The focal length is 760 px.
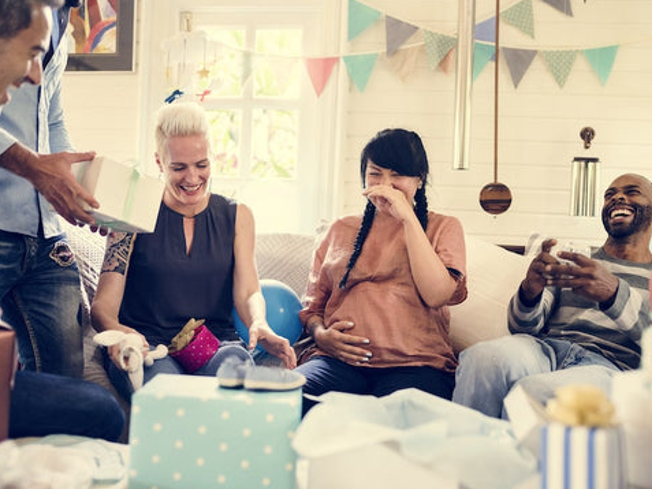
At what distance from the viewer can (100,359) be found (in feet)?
6.61

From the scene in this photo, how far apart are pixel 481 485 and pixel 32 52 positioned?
3.45 ft

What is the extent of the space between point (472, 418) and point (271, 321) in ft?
3.89

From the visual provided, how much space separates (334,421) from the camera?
1.11 m

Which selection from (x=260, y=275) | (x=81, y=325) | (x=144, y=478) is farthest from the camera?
(x=260, y=275)

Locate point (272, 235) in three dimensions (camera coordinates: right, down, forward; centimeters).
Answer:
(-20, -3, 280)

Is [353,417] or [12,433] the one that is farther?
[12,433]

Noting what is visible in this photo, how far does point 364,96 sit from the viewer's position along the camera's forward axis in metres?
3.57

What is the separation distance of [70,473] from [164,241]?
1.02m

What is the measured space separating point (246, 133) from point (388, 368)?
1.95m

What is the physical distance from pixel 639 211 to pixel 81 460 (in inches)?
68.9

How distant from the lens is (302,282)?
105 inches

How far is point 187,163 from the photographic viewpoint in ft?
6.83

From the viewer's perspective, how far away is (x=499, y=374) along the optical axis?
1837 millimetres

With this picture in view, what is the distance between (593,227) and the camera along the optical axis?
3464 millimetres

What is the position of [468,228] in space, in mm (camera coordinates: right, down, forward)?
(657, -73, 3530)

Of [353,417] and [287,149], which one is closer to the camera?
[353,417]

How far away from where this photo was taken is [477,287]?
246 cm

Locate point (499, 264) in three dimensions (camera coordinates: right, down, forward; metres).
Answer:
(0.57, 0.07, 2.51)

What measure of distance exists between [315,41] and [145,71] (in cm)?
84

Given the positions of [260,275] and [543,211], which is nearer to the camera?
[260,275]

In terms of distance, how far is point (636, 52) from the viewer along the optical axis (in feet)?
11.2

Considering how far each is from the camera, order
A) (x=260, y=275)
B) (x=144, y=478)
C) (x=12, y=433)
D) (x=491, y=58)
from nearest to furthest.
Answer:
1. (x=144, y=478)
2. (x=12, y=433)
3. (x=260, y=275)
4. (x=491, y=58)
